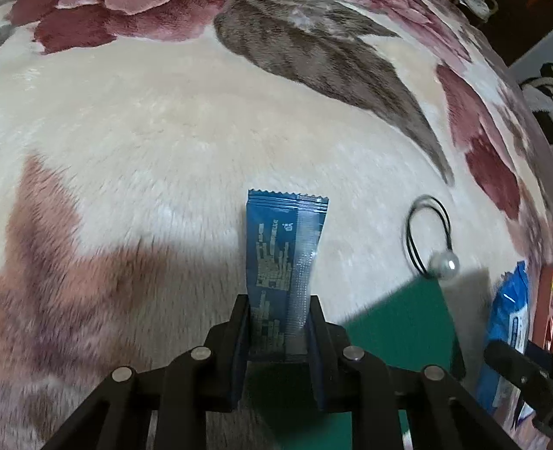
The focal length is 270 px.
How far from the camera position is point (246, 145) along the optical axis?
0.152 metres

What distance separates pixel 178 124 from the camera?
0.145 metres

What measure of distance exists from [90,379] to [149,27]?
12.06 inches

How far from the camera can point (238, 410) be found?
0.371 feet

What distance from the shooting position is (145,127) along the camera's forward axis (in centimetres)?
14.0

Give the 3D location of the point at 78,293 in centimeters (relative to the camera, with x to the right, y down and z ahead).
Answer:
(-10.6, 3.5, 11.1)

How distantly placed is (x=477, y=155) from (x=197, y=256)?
307mm

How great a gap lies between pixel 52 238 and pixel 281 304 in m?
0.132

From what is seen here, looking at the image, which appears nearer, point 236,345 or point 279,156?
point 236,345

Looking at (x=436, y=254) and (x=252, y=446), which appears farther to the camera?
(x=436, y=254)

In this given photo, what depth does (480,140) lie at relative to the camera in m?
0.253

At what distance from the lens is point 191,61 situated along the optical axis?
187 millimetres

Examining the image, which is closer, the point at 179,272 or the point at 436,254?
the point at 179,272

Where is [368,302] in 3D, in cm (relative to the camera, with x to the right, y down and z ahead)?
(5.5, 4.6, 14.8)

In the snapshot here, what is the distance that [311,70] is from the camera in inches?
8.35

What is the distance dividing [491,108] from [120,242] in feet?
1.719

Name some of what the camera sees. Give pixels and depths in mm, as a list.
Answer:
- pearl (445, 263): 160 mm
- small blue sachet (282, 242): 108 mm
- green mat (403, 329): 146 mm

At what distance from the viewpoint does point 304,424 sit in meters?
0.116
